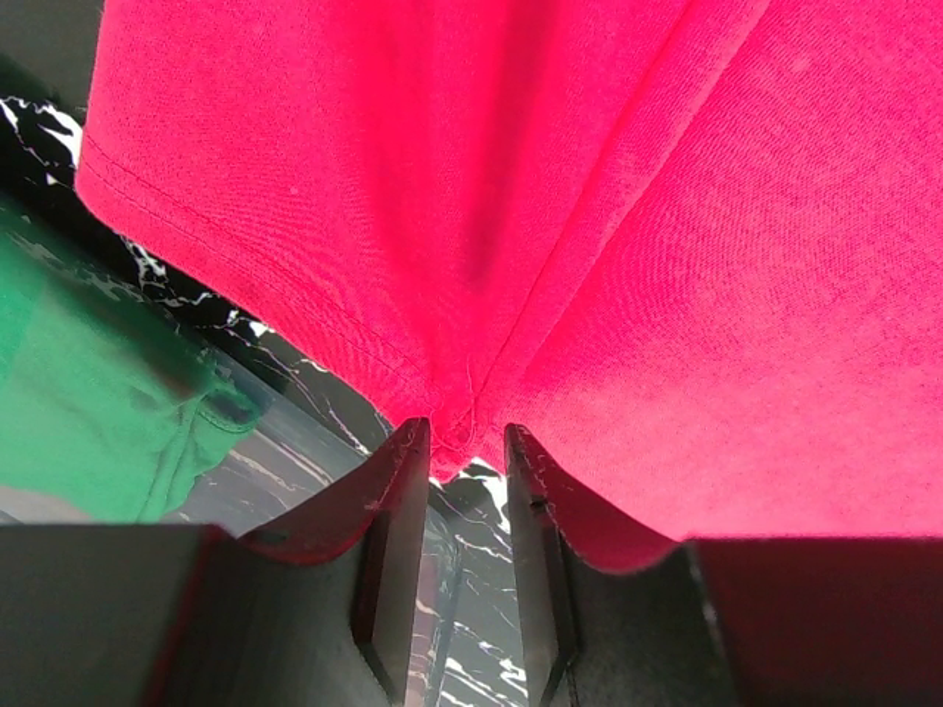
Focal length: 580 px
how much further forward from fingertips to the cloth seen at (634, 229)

2.6 centimetres

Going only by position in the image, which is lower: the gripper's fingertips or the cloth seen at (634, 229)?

the gripper's fingertips

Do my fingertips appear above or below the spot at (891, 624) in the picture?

above

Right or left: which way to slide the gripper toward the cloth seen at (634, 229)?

right

